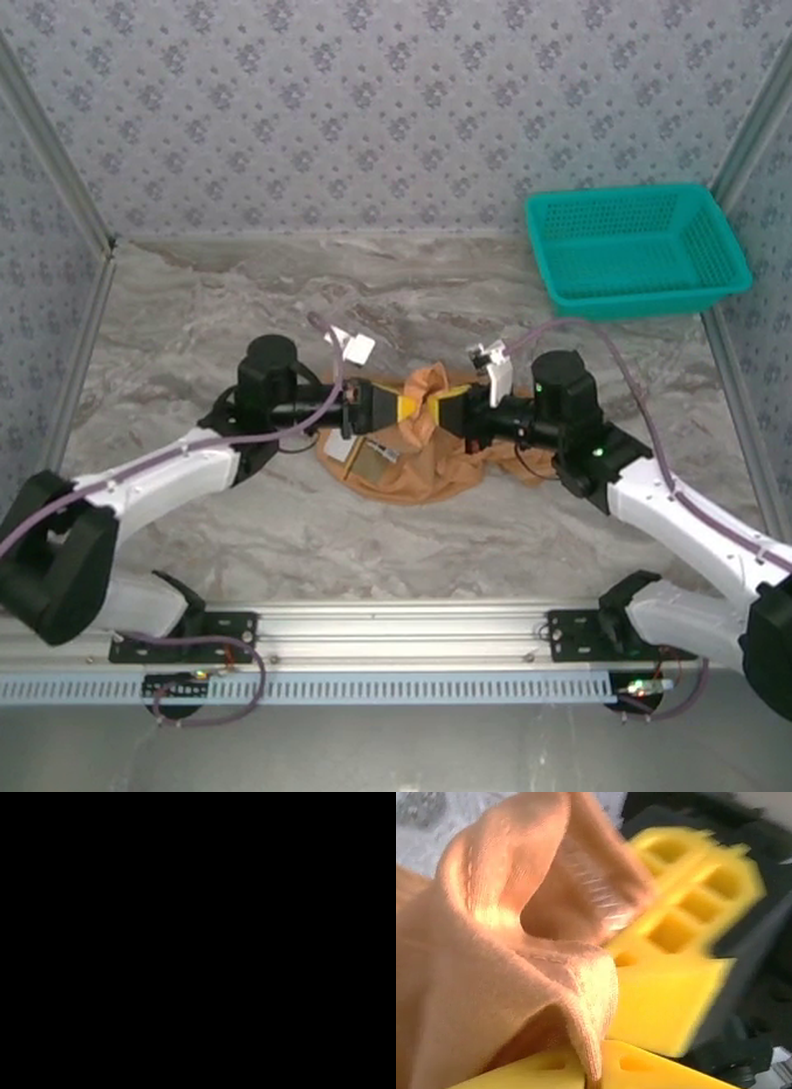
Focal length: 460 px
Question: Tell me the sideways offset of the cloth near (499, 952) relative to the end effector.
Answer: My estimate is 1.7 centimeters to the left.

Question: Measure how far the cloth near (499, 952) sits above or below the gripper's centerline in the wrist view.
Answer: The cloth near (499, 952) is 2.7 centimeters up.

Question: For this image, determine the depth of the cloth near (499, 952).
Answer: Approximately 8.2 centimeters.

